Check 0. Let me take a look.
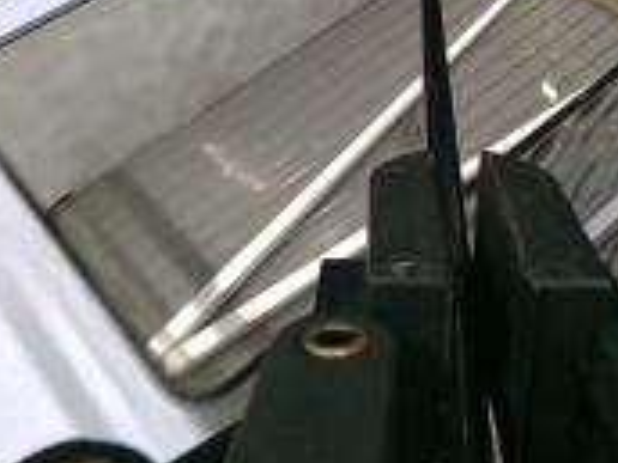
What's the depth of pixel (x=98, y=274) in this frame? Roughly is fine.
12 inches.
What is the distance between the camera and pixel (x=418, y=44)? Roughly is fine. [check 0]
13 inches.
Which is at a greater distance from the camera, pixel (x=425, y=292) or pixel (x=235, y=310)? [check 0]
Pixel (x=235, y=310).
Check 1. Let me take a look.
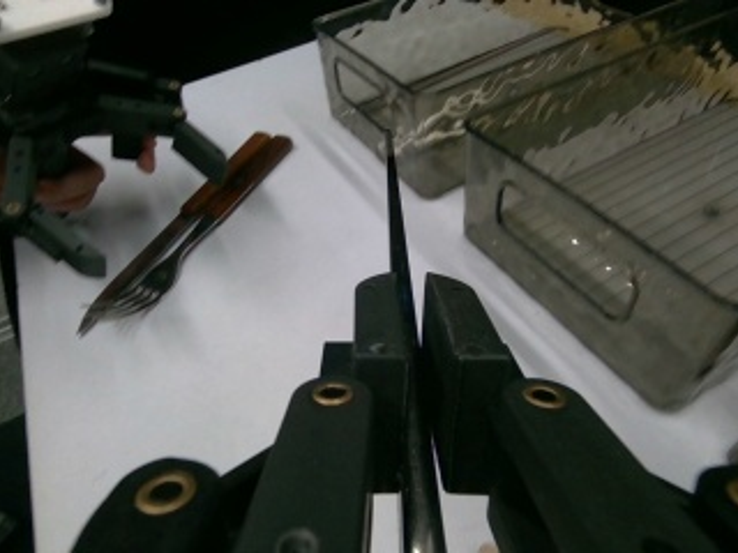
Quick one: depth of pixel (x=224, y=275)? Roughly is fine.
12 inches.
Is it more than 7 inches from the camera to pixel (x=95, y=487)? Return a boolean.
True
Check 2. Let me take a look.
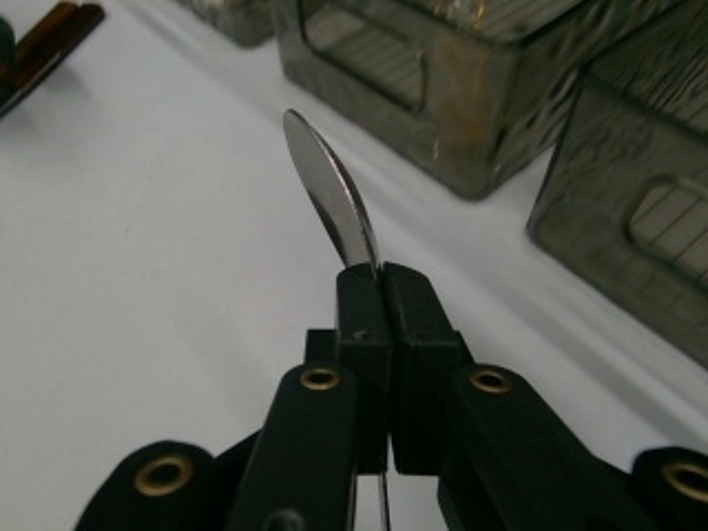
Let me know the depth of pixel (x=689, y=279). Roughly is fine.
6 inches.
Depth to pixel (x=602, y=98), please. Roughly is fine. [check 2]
6 inches.
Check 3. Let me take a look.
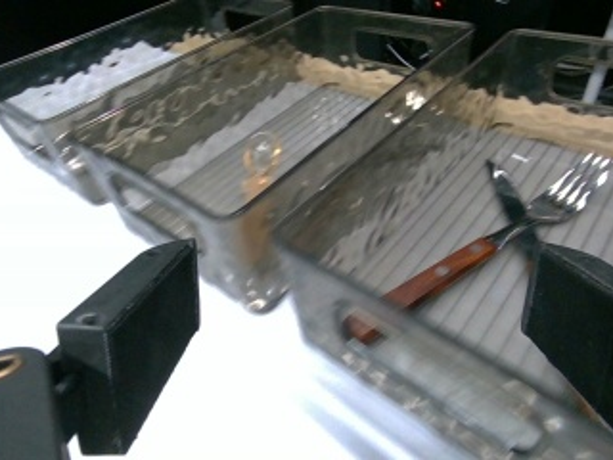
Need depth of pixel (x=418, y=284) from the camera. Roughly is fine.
9 inches.
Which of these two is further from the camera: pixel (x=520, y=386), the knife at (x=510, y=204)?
The knife at (x=510, y=204).
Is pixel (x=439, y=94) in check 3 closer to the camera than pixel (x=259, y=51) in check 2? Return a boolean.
True
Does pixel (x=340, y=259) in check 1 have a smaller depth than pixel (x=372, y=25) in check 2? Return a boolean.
False
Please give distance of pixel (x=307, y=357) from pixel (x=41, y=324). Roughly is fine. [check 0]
9 inches.
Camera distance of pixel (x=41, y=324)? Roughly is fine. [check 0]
11 inches.
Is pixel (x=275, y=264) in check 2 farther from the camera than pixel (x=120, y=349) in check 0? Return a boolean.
False
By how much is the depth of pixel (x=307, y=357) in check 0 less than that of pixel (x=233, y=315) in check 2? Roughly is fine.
5 inches.
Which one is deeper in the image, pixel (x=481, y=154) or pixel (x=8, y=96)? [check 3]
Pixel (x=8, y=96).
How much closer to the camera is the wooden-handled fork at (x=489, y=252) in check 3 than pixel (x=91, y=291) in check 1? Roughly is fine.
3 inches.
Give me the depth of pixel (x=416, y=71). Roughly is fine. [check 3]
11 inches.
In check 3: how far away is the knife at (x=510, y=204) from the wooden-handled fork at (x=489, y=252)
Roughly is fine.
2 inches.
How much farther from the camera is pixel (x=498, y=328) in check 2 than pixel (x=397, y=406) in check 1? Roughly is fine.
4 inches.
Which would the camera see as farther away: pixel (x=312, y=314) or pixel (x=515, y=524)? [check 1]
Pixel (x=312, y=314).
